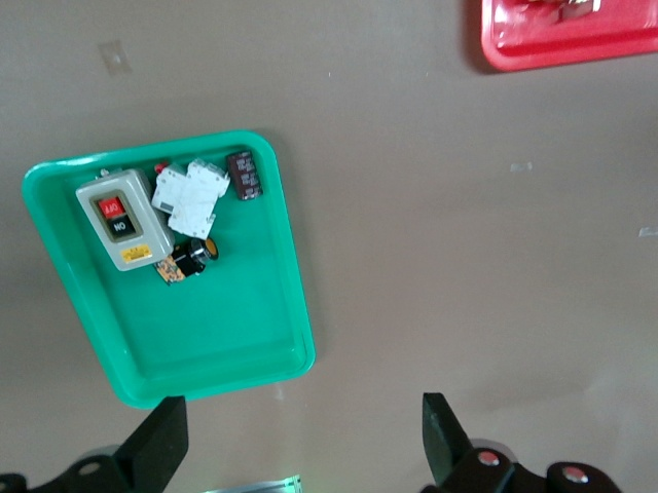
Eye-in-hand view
estimated depth of the spot at (x=410, y=260) (m) = 0.533
the spot at (x=466, y=76) / the spot at (x=555, y=390) distance (m) = 0.541
camera distance difference the spot at (x=306, y=176) vs the switch box located at (x=123, y=218) (m) = 0.064
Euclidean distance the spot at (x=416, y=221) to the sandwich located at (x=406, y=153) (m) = Not in this picture.
